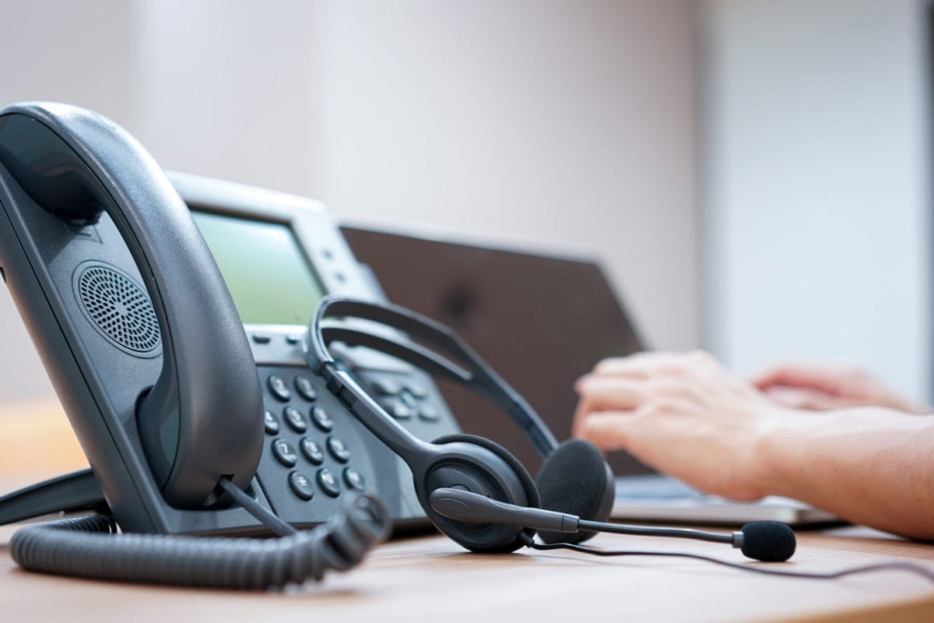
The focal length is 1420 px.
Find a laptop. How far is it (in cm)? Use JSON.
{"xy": [538, 350], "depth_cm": 103.6}
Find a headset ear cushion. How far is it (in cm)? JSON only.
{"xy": [522, 480], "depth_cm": 58.7}
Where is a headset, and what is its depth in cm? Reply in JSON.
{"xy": [482, 464], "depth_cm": 57.8}
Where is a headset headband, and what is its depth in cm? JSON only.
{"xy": [412, 356], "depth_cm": 73.7}
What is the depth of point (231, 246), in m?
0.72
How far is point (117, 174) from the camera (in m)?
0.57
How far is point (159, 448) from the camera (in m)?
0.56
